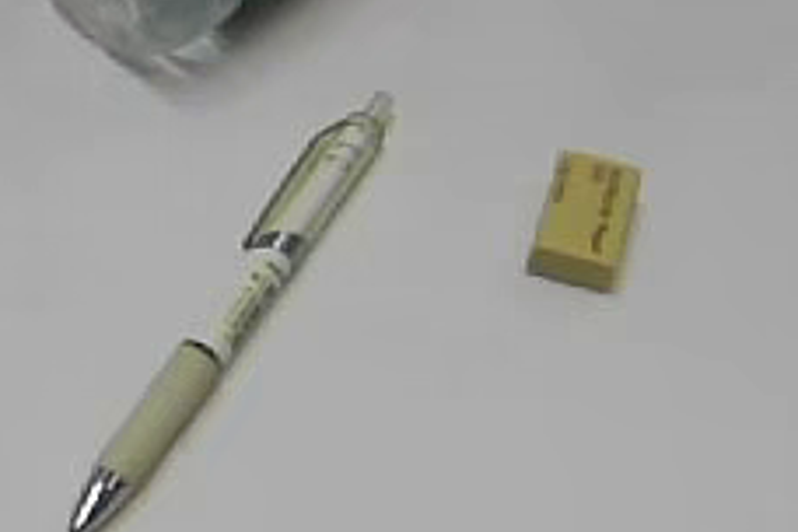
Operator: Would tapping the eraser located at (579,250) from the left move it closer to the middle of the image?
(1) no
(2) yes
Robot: (1) no
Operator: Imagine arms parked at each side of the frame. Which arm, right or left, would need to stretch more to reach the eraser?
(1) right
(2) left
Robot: (2) left
